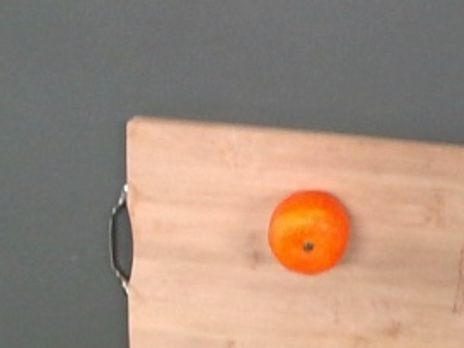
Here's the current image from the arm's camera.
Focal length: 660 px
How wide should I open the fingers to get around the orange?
~65mm.
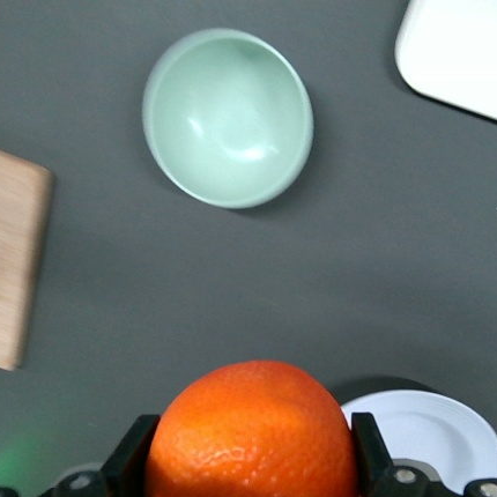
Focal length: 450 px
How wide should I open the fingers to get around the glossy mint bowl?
~139mm.
